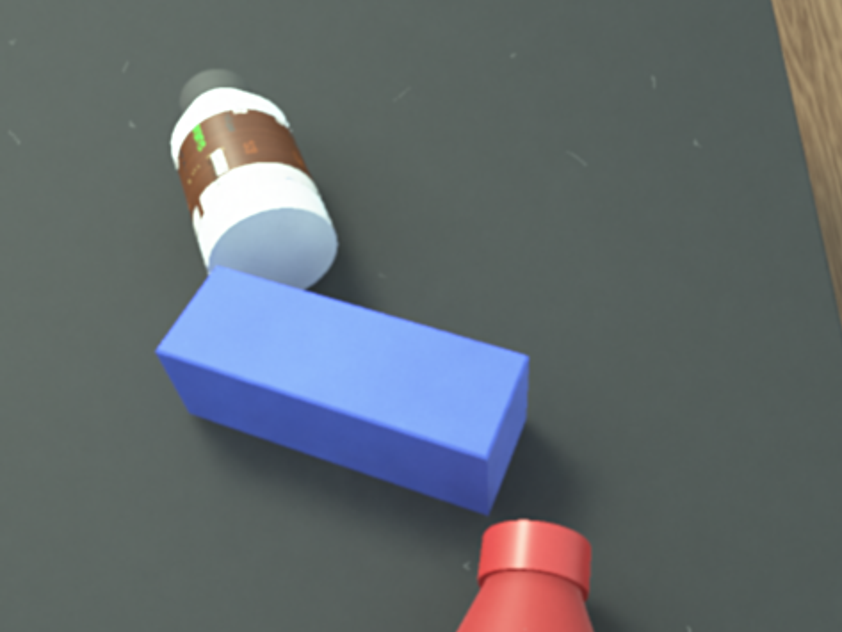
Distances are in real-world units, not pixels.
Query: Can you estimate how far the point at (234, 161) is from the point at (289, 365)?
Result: Around 87 millimeters
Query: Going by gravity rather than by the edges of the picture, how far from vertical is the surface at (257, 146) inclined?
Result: Around 72°
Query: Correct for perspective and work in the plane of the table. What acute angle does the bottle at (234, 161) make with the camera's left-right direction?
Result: Around 69°
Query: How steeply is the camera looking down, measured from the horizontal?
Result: Around 52°
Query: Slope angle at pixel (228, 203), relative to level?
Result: Around 23°
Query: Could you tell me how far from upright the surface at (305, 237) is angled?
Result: Around 0°
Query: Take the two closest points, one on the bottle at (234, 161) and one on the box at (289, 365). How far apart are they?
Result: Around 10 millimeters
